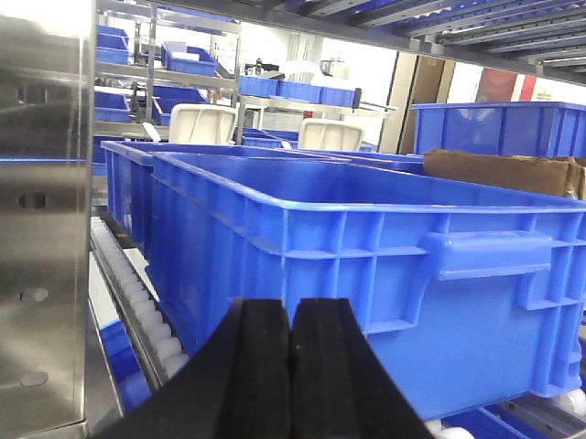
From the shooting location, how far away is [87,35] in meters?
0.196

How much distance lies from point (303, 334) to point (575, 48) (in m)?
1.328

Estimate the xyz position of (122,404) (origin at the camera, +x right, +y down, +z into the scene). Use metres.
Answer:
(-0.111, 0.144, 0.315)

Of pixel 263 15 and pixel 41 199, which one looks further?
pixel 263 15

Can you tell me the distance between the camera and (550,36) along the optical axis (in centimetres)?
107.1

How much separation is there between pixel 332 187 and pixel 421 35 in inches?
23.89

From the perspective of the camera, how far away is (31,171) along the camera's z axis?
20.3 cm

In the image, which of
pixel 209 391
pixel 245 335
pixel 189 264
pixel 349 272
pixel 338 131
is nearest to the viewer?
pixel 209 391

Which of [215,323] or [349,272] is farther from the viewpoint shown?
[215,323]

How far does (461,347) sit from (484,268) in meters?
0.070

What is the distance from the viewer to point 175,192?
465 mm

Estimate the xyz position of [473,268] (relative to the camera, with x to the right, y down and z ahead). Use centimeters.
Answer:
(12.7, 4.7, 30.0)

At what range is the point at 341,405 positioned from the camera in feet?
0.241

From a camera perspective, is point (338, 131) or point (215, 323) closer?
point (215, 323)

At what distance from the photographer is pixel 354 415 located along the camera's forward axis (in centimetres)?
7.1

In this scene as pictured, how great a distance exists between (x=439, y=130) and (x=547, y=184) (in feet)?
2.302

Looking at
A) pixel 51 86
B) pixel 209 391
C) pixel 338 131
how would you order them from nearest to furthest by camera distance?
1. pixel 209 391
2. pixel 51 86
3. pixel 338 131

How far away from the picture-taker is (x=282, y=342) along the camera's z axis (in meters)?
0.096

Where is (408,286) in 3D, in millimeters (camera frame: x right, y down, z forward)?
(84, 59, 299)

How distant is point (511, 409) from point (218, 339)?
440 millimetres

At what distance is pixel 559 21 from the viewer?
3.082 ft

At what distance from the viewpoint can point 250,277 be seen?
30.1 centimetres

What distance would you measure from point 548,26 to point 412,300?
0.921 metres
